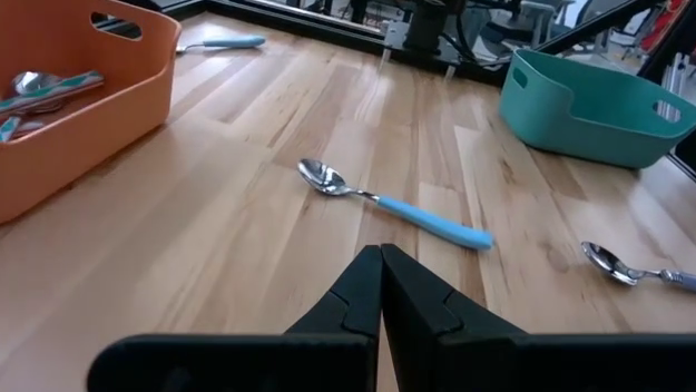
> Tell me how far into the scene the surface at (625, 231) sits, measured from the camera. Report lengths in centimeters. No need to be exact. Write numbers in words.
thirty-two centimetres
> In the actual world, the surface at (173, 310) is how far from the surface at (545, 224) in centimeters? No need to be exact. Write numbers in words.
twenty-nine centimetres
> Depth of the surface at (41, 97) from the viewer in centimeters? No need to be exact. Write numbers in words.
twenty-eight centimetres
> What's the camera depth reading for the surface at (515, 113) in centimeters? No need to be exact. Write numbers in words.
forty-four centimetres
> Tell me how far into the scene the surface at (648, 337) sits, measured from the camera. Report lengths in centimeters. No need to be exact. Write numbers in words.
four centimetres
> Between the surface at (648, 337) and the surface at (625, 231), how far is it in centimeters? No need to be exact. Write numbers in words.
thirty-seven centimetres
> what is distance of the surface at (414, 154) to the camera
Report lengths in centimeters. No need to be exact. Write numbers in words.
thirty-six centimetres
